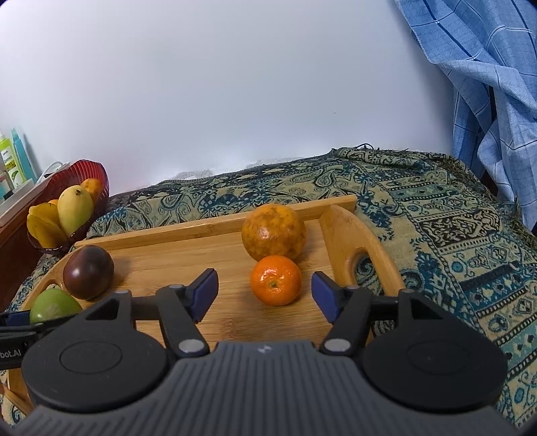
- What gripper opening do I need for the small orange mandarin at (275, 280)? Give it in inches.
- About 1.4 in
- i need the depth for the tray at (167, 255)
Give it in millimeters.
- About 252 mm
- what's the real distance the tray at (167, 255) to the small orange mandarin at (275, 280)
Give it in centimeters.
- About 14.3 cm
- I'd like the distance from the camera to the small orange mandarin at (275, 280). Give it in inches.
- About 6.4 in
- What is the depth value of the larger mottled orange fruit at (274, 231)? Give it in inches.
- About 7.4 in
